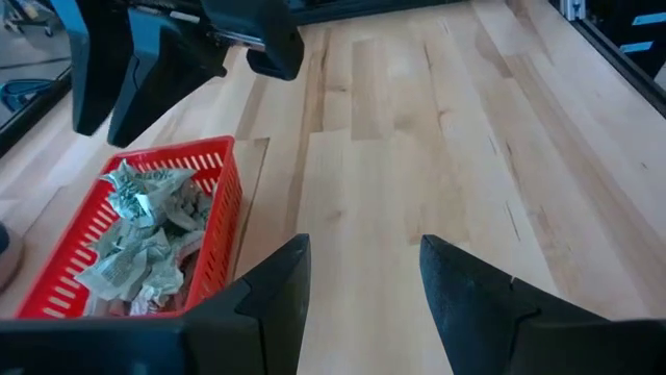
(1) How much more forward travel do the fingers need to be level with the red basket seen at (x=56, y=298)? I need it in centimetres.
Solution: Around 8.1 centimetres.
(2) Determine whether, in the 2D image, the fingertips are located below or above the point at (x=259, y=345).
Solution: Above.
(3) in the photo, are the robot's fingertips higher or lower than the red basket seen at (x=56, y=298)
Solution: Higher.
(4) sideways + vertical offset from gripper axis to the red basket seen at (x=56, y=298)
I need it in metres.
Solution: Left by 0.190 metres, then down by 0.083 metres.
